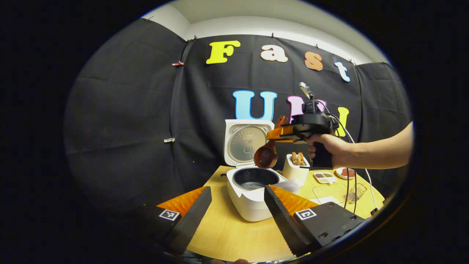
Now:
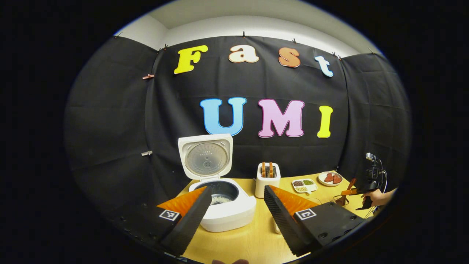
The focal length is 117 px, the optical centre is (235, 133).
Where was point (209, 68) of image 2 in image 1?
[242, 62]
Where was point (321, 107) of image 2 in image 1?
[339, 108]
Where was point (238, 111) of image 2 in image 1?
[269, 104]
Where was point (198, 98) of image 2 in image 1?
[231, 89]
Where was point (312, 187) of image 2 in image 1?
[332, 179]
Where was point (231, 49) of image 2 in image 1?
[262, 47]
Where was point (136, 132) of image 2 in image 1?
[161, 117]
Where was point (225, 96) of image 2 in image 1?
[258, 90]
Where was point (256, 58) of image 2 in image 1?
[286, 59]
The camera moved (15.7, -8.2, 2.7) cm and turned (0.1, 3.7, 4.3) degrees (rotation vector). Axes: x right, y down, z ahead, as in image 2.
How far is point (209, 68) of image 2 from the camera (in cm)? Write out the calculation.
In image 1: (242, 62)
Lens distortion: too large to triangulate
Depth by eye ≈ 74.8 cm
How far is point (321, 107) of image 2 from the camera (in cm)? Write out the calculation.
In image 1: (339, 108)
Lens distortion: too large to triangulate
Depth by eye ≈ 71.8 cm
